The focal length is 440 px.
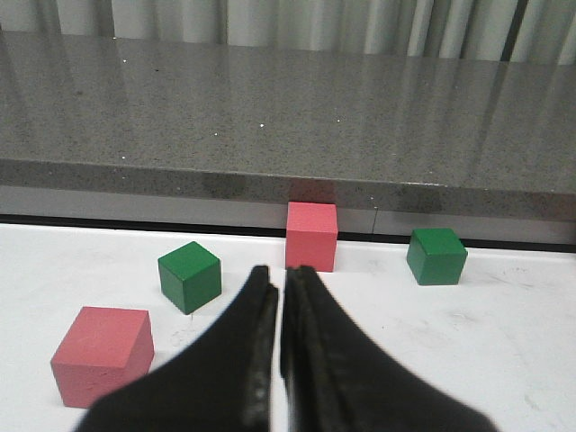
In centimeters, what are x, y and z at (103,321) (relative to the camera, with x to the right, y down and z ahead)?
(-15.8, 10.8, 38.1)

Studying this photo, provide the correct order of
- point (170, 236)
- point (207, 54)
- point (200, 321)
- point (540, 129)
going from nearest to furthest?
1. point (200, 321)
2. point (170, 236)
3. point (540, 129)
4. point (207, 54)

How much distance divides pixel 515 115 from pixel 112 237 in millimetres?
668

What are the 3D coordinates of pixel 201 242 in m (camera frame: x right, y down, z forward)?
(-0.114, 0.060, 0.575)

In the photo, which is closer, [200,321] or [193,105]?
[200,321]

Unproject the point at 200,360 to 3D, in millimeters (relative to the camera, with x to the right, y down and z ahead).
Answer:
(-14, 26, 70)

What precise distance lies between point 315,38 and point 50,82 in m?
0.587

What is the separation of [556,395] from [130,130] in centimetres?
58.8

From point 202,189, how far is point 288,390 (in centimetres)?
47.0

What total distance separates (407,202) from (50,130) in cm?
49.4

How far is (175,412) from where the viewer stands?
55mm

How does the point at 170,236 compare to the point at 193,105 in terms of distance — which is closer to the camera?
the point at 170,236

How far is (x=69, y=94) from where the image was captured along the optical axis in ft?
2.430

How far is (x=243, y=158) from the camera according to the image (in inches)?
22.62

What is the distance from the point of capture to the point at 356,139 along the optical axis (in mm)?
643

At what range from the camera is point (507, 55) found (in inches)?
42.68

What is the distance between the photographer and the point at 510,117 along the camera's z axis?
29.48 inches

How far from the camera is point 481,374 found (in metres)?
0.425

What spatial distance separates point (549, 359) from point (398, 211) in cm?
22.3

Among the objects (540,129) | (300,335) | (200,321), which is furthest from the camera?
(540,129)

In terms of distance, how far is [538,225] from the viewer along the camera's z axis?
0.578 metres

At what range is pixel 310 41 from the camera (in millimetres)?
1077

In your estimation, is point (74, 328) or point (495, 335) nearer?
point (74, 328)
